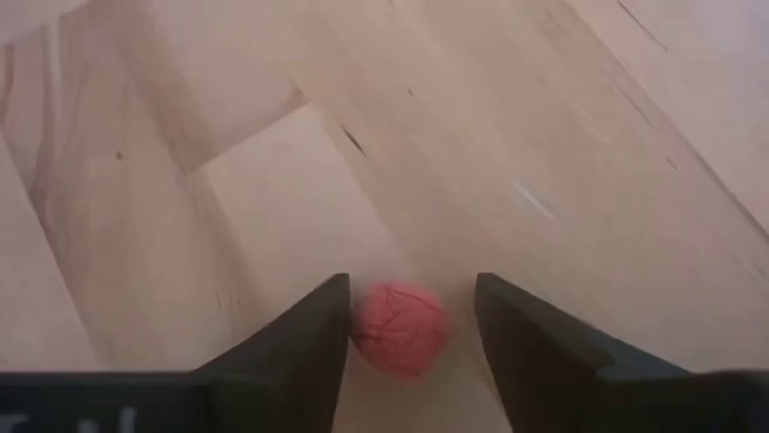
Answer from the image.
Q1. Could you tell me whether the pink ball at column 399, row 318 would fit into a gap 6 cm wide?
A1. yes

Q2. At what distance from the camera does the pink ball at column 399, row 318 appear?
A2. about 10.1 cm

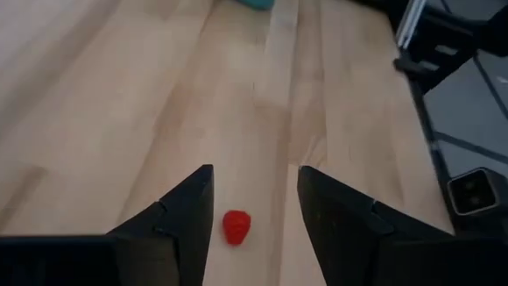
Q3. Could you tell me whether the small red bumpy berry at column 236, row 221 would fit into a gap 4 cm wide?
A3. yes

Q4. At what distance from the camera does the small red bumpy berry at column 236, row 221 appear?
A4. about 23.3 cm

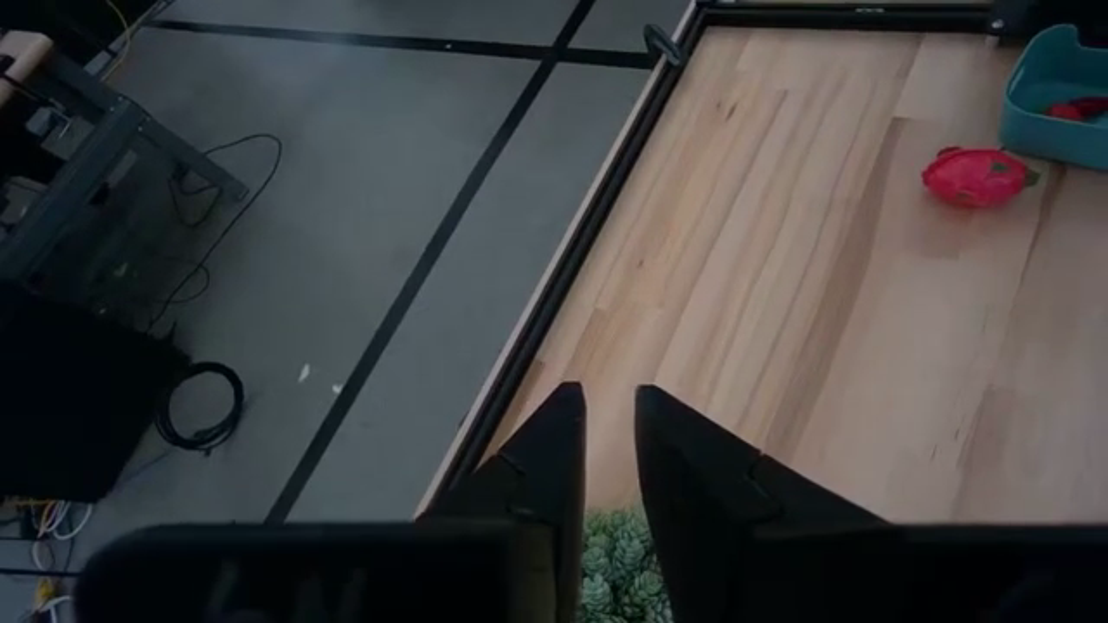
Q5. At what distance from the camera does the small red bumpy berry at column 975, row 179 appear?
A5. about 48.4 cm

